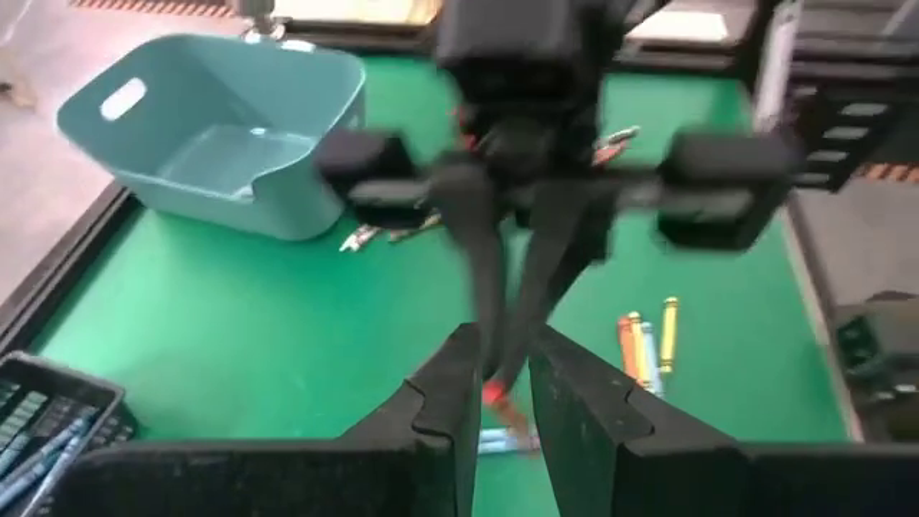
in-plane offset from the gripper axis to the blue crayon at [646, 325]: 152mm to the right, 138mm down
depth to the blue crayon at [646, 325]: 414mm
